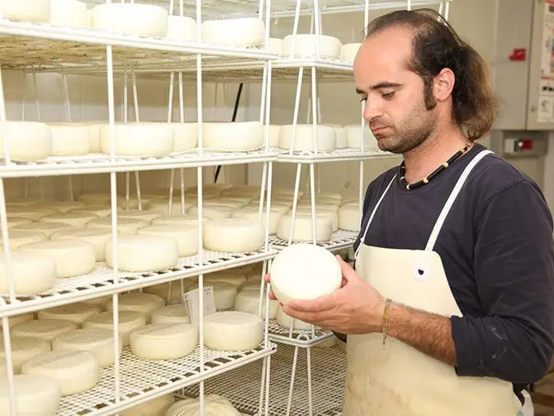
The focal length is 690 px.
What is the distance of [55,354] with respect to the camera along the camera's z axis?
71.4 inches

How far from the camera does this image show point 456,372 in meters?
1.59

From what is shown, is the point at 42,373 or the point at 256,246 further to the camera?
the point at 256,246

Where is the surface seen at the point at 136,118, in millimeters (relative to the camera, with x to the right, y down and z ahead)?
(-546, -347, 2665)

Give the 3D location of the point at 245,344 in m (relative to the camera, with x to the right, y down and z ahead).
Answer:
(-0.10, 0.42, 2.11)

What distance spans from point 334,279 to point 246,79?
5.65ft

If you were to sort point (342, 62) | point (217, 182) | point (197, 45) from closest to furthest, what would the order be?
point (197, 45) → point (342, 62) → point (217, 182)

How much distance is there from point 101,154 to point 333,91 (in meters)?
2.28

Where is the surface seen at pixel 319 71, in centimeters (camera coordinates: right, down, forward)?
(15, -50, 251)

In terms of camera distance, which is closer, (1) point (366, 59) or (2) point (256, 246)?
(1) point (366, 59)

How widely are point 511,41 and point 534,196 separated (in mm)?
3070

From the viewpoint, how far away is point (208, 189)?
307cm

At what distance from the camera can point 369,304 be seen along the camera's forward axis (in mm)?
1552

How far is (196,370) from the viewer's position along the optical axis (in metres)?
1.94

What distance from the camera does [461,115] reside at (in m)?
1.77

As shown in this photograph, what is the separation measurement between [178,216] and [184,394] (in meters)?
0.64

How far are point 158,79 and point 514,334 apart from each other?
6.79 feet

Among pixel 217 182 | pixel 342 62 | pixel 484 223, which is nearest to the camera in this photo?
pixel 484 223

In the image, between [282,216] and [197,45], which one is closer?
[197,45]

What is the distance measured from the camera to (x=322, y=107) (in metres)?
4.09

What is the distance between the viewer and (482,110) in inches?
71.6

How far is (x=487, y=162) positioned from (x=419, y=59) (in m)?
0.30

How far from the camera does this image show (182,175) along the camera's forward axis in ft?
7.85
